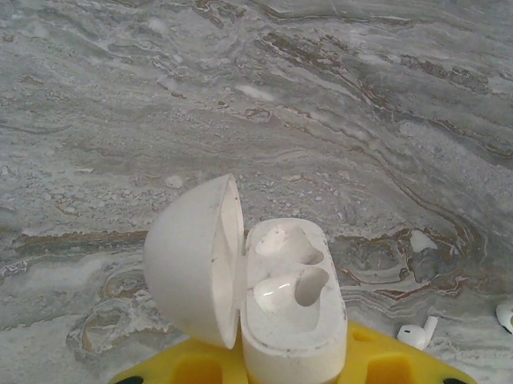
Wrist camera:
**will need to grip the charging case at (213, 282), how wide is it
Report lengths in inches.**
1.8

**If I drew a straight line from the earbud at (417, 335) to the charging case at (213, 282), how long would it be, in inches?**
7.3

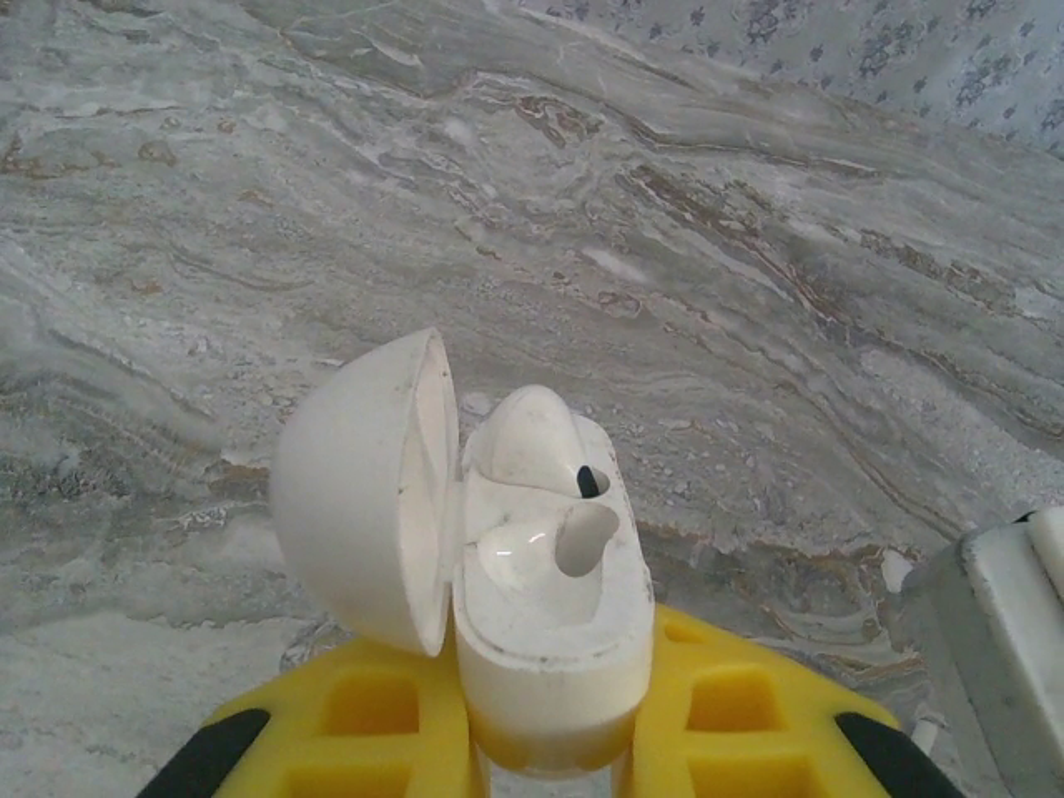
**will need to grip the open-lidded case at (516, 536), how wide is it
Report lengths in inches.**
1.8

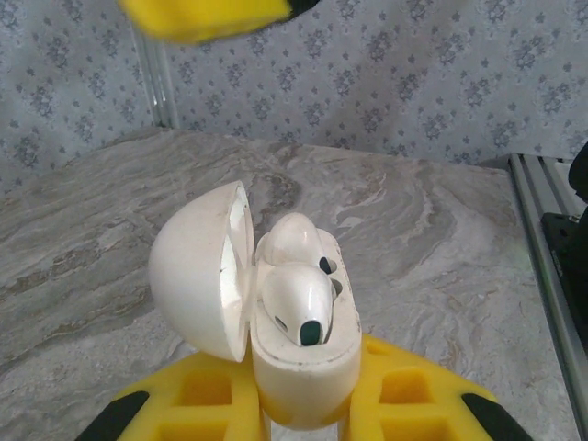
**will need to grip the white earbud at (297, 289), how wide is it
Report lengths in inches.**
0.5

